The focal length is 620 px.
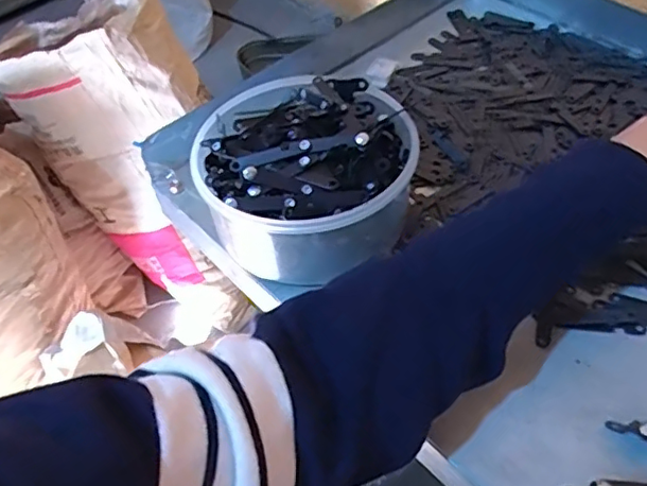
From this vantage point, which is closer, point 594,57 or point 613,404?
point 613,404

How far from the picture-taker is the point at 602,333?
373 millimetres

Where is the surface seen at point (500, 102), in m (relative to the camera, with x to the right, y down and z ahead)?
(0.148, -0.118, 0.518)

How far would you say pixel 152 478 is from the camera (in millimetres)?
204

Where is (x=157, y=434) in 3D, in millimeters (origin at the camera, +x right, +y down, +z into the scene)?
(-57, 65, 211)

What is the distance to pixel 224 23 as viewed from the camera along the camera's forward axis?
2254mm

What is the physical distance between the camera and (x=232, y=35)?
2.303 meters

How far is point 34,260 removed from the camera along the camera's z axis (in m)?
1.043

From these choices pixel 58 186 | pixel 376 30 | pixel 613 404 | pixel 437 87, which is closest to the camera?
pixel 613 404

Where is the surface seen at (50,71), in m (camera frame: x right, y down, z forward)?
(-0.467, -0.293, 1.055)

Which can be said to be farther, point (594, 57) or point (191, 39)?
point (191, 39)

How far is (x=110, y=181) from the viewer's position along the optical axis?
48.19 inches

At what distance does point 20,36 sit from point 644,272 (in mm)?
1345

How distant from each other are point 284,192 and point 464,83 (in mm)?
246

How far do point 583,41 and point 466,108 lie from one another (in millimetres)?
152

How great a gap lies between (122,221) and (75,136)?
0.200 meters

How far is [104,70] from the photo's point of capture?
3.586 feet

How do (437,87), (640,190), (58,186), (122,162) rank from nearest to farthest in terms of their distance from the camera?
(640,190) < (437,87) < (122,162) < (58,186)

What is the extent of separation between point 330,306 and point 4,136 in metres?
1.223

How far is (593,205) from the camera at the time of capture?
311 mm

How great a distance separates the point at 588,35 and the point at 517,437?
16.21 inches

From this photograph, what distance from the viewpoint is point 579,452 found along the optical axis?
0.332 m

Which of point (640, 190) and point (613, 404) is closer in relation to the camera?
point (640, 190)
